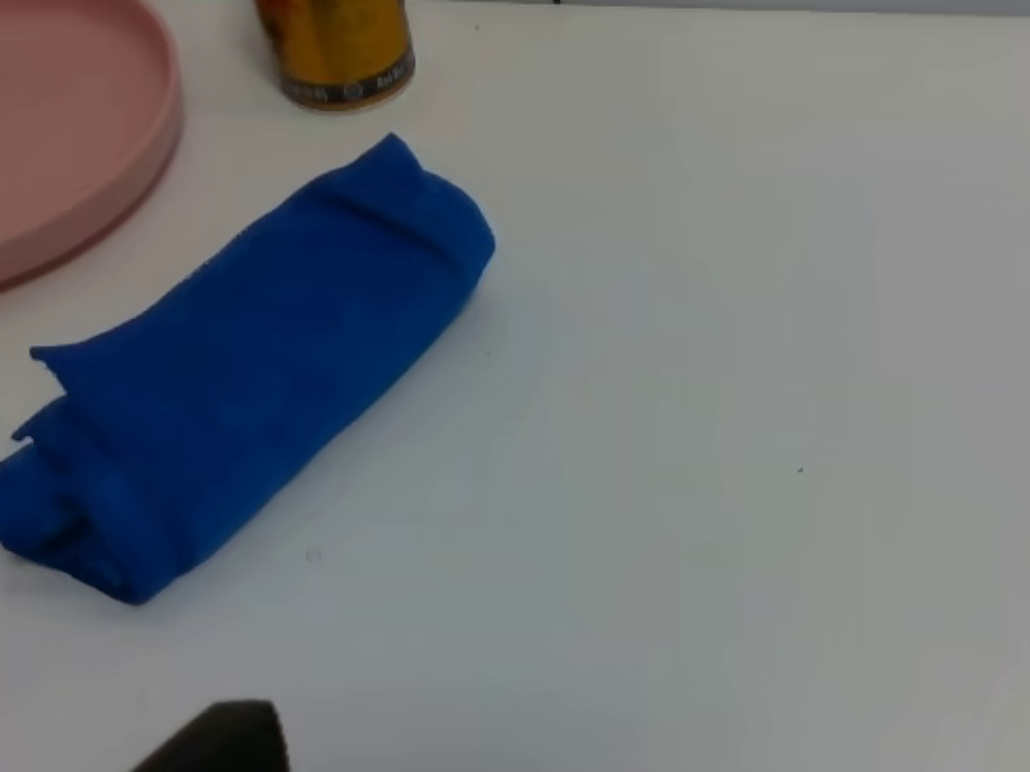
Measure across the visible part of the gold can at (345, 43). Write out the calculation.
Physical size ≈ 6.3 cm
Edge pixels: (269, 43), (410, 43)
Size in the image = 410 − 269 = 141 px
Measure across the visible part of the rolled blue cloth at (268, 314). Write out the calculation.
Physical size ≈ 19.1 cm
Edge pixels: (15, 553), (423, 169)
Size in the image = √((423 − 15)² + (553 − 169)²) = 560 px
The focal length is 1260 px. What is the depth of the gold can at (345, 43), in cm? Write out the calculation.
Distance = focal length × physical size / size in the image = 1260 × 6.3 / 141 = 56.3 cm
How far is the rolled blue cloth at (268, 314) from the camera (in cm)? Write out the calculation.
Distance = focal length × physical size / size in the image = 1260 × 19.1 / 560 = 43.0 cm
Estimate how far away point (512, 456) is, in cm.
46.1
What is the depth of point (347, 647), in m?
0.42
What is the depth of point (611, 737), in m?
0.39
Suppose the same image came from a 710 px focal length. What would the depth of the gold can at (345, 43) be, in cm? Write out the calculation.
Distance = focal length × physical size / size in the image = 710 × 6.3 / 141 = 31.7 cm
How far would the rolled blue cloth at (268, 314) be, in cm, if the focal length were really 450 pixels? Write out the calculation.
Distance = focal length × physical size / size in the image = 450 × 19.1 / 560 = 15.3 cm
